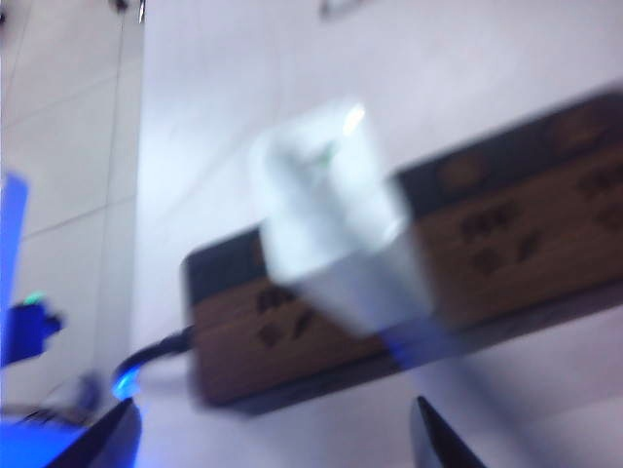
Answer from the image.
The camera's distance to the spot at (177,279) is greater than its distance to the spot at (456,358) by 0.066 meters.
Between the spot at (445,241) and the spot at (283,55), the lens is nearest to the spot at (445,241).
Comparing the spot at (99,158) with the spot at (51,49), the object at greater depth is the spot at (51,49).
